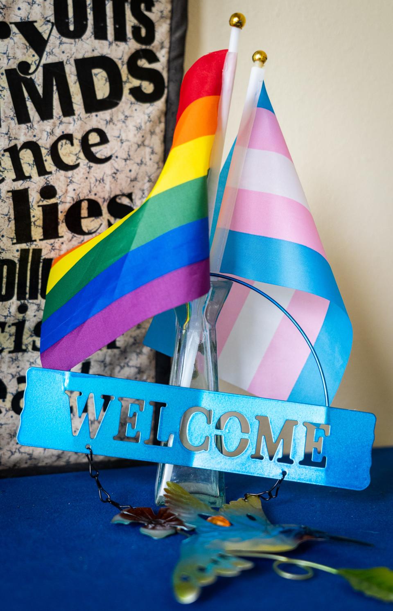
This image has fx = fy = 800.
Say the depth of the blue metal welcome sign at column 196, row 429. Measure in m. Around 0.570 metres
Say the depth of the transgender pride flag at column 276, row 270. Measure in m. Around 0.599 metres
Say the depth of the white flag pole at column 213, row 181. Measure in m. Around 0.576 metres
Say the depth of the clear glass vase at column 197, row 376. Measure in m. Around 0.591 metres
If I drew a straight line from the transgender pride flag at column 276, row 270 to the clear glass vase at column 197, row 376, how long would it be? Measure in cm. Around 9.9 centimetres
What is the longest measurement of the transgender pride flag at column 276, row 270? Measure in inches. Around 9.4 inches
